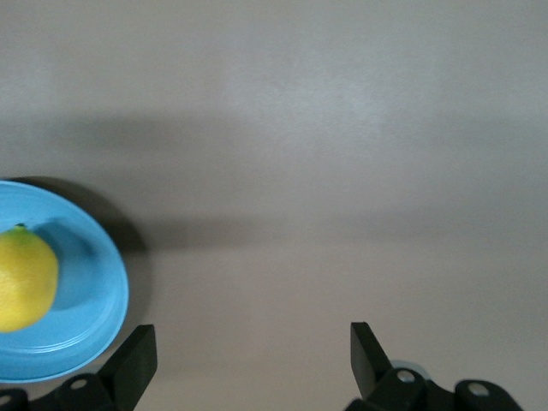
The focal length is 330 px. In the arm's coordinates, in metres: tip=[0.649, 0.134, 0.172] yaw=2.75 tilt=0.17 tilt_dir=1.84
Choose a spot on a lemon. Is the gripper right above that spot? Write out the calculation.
Lemon: pixel (25, 279)
Where the gripper would land: (245, 224)
Offset right in the image ≈ -0.179 m
Offset up in the image ≈ -0.022 m
Image right, in the arm's axes = (cos(yaw), sin(yaw)) = (cos(2.75), sin(2.75)) = (-0.924, 0.382)
Image up, in the arm's axes = (-sin(yaw), cos(yaw)) = (-0.382, -0.924)
Move = offset right × image right + offset up × image up = -0.179 × (-0.924, 0.382) + (-0.022) × (-0.382, -0.924) = (0.174, -0.048) m
Goal = tip + move = (0.649, 0.134) + (0.174, -0.048) = (0.823, 0.086) m
Distance to move = √(0.174² + (-0.048)²) = 0.180 m
Lined up (within 0.02 m)? 0.180 ≥ 0.02, so no
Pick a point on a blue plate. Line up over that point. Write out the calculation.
Blue plate: pixel (94, 316)
Where the gripper would land: (245, 224)
Offset right in the image ≈ -0.150 m
Offset up in the image ≈ -0.084 m
Image right, in the arm's axes = (cos(yaw), sin(yaw)) = (cos(2.75), sin(2.75)) = (-0.924, 0.382)
Image up, in the arm's axes = (-sin(yaw), cos(yaw)) = (-0.382, -0.924)
Move = offset right × image right + offset up × image up = -0.150 × (-0.924, 0.382) + (-0.084) × (-0.382, -0.924) = (0.171, 0.020) m
Goal = tip + move = (0.649, 0.134) + (0.171, 0.020) = (0.820, 0.154) m
Distance to move = √(0.171² + 0.020²) = 0.172 m
Lined up before the move (within 0.02 m)? 0.172 ≥ 0.02, so no
